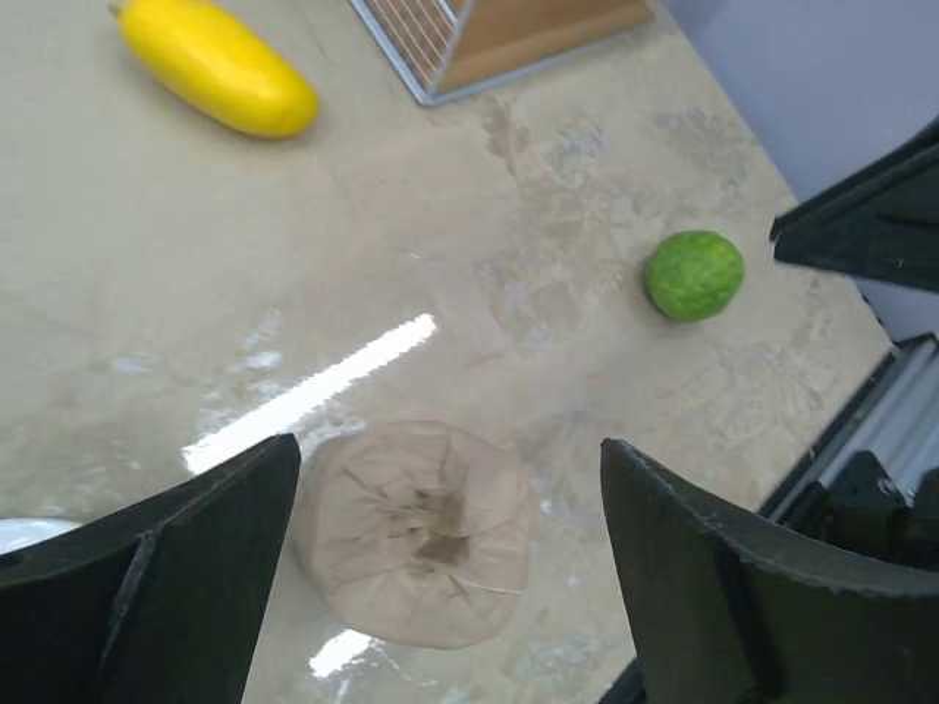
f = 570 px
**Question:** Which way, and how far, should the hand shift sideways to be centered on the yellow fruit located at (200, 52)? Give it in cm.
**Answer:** Left: 15.6 cm

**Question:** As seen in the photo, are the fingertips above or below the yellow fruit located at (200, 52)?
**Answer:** Below

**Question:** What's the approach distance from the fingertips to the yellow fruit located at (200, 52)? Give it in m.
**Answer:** 0.281 m

